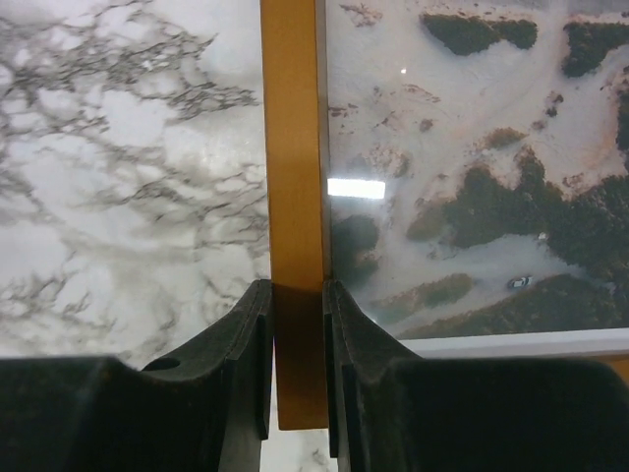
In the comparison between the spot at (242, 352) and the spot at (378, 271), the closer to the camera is the spot at (242, 352).
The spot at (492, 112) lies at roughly 24.0 cm from the camera.
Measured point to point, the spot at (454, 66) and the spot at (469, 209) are 9.1 cm apart.
